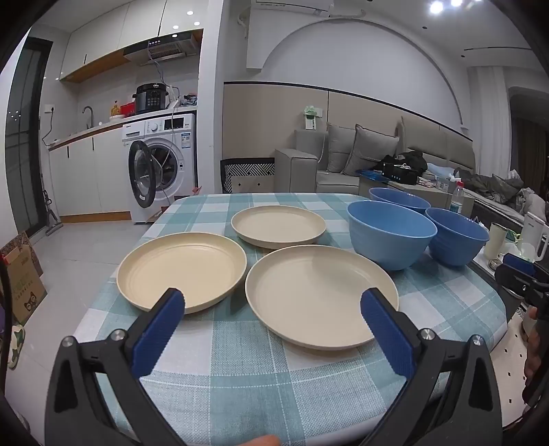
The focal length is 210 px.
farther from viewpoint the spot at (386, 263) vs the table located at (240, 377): The spot at (386, 263).
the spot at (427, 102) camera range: 1.84 metres.
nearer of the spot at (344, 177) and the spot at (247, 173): The spot at (344, 177).
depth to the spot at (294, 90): 1.74 metres.
